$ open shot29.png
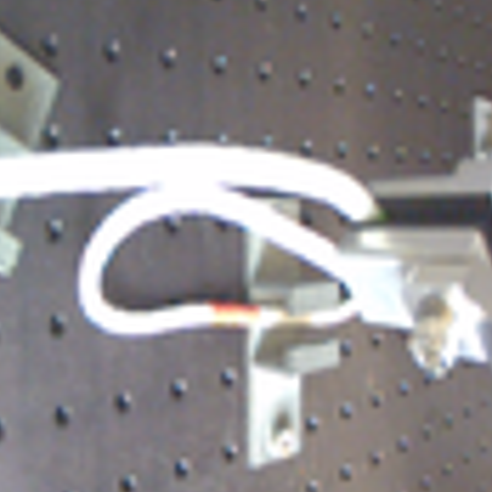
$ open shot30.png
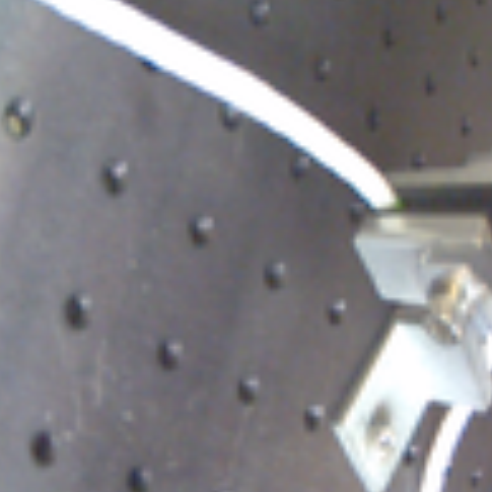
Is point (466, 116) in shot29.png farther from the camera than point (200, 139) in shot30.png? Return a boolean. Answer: True
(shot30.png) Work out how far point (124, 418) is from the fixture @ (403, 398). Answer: About 9.4 cm.
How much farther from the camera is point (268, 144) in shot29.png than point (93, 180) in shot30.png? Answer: 15.0 cm.
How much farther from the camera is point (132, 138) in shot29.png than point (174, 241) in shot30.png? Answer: 9.5 cm.
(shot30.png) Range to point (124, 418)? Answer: About 11.6 cm.
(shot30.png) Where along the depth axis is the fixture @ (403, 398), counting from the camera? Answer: About 16.6 cm.
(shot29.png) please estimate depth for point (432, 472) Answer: About 34.5 cm.
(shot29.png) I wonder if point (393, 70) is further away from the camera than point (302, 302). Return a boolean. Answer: True
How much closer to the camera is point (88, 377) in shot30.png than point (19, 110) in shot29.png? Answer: 7.8 cm.
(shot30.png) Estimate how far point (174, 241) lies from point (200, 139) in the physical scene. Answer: About 2.0 cm.
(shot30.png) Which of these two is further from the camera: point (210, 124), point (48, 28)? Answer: Point (210, 124).
